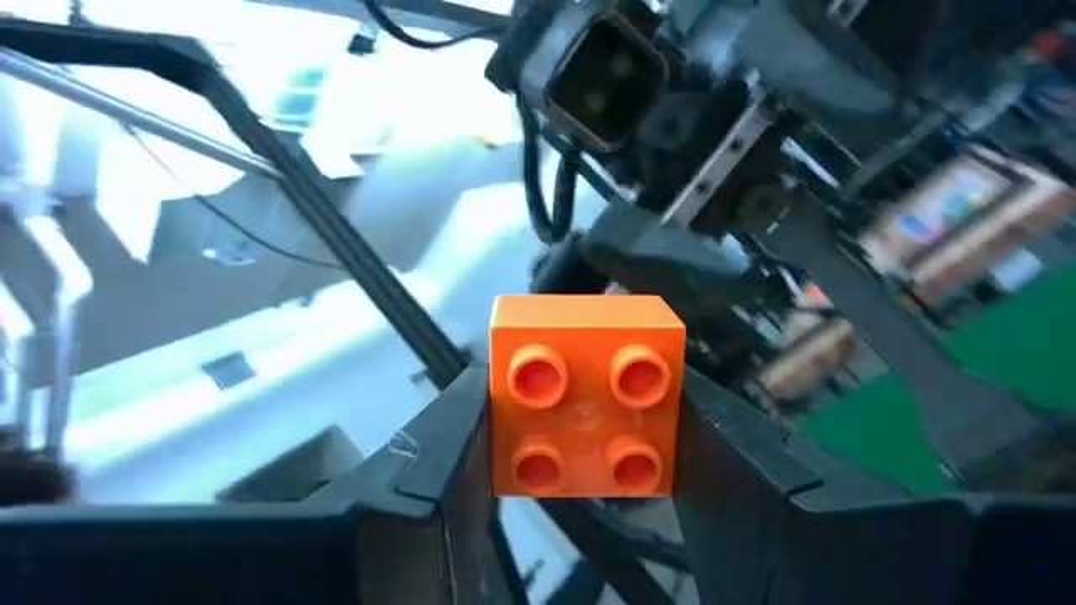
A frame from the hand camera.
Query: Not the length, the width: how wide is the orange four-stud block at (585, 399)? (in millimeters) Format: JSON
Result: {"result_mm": 32}
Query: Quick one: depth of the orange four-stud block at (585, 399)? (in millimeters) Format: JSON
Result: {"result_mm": 92}
